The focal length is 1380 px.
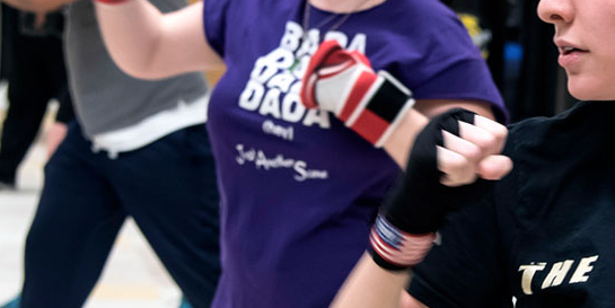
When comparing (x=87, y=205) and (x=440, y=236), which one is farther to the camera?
(x=87, y=205)

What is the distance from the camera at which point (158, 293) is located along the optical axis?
207 inches

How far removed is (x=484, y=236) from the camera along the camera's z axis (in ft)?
3.99

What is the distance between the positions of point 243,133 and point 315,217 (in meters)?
0.17

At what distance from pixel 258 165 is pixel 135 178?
53.3 inches

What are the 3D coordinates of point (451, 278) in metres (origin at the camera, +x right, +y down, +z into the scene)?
(0.13, 0.11, 1.22)

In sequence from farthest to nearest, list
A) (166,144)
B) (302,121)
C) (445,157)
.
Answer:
(166,144) → (302,121) → (445,157)

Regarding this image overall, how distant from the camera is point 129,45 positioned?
2.39 metres

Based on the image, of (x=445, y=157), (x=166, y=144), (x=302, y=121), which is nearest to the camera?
(x=445, y=157)

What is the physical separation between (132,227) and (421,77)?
14.7ft

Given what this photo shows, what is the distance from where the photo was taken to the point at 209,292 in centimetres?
327

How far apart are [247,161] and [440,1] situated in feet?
1.43

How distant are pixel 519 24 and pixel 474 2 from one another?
0.87 ft

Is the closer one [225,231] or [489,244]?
[489,244]

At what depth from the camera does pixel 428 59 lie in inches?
85.0

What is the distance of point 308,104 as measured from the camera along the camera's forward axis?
2.04 metres

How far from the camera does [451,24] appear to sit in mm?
2211

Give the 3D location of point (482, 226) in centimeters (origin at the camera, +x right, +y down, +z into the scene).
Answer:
(15, 6, 121)

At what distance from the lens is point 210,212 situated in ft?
11.2

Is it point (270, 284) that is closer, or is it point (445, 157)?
point (445, 157)

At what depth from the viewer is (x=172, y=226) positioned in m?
3.37

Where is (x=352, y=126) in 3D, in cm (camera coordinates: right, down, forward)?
(7, -4, 201)

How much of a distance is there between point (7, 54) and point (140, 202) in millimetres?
3654
